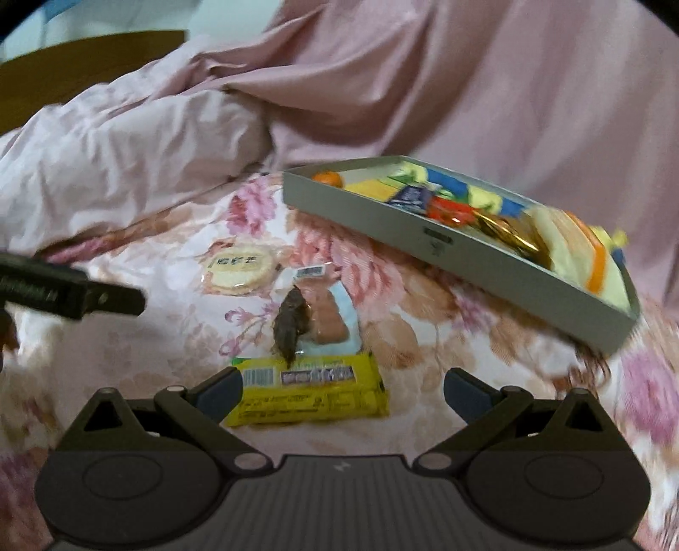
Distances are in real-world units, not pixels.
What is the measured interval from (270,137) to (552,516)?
57.8 cm

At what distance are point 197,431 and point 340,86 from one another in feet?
1.60

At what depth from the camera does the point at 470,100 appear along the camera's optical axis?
0.46 meters

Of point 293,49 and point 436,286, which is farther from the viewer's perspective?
point 293,49

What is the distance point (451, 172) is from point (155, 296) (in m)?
0.43

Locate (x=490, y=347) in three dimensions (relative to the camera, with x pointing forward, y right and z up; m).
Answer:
(0.244, 0.124, -0.045)

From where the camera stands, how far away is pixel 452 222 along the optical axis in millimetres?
304

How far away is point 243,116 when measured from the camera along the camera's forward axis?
42.0 cm

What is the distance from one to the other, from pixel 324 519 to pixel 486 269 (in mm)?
203

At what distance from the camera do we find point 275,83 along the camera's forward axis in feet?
1.25

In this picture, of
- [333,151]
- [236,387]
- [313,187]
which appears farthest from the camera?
[333,151]

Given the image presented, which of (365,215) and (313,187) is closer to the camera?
(365,215)

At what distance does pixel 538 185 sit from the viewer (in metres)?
0.43

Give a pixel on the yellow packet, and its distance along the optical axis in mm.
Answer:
(309, 396), 201 mm

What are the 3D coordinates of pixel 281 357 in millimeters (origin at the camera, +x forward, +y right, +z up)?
(224, -46, -47)

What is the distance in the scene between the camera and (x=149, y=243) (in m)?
0.36

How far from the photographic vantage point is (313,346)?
236 mm

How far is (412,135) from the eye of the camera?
51.2 centimetres
